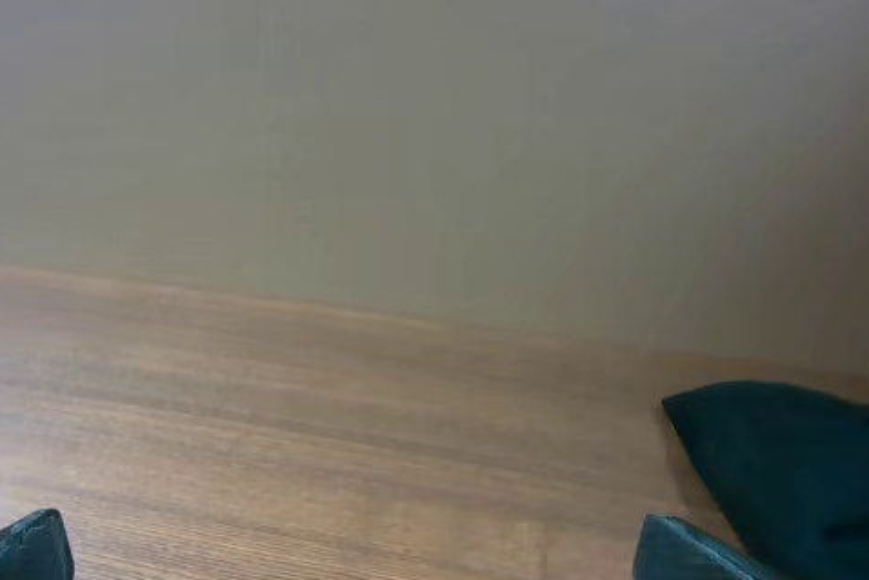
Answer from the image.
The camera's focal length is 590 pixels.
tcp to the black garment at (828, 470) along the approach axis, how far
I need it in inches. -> Around 8.1 inches.
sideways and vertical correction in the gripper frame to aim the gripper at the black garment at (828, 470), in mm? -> Right: 268 millimeters, down: 148 millimeters.
